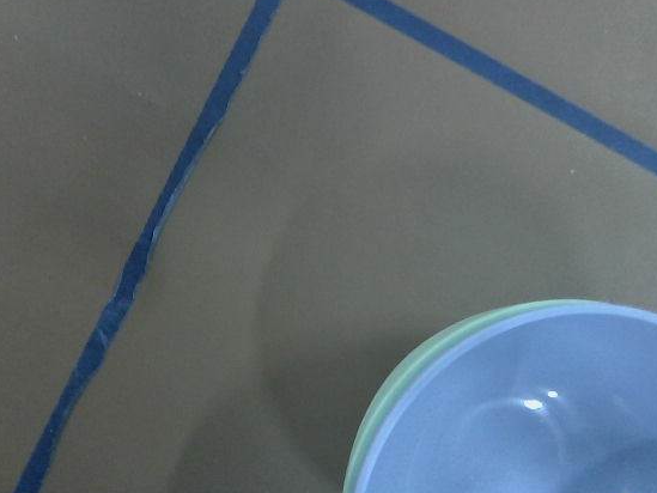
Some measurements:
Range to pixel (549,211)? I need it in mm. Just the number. 252
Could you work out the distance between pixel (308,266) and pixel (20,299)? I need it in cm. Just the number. 12
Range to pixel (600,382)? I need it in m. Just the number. 0.22
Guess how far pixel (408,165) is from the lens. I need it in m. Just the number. 0.25
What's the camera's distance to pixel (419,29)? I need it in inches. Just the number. 10
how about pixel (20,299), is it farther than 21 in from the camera No.
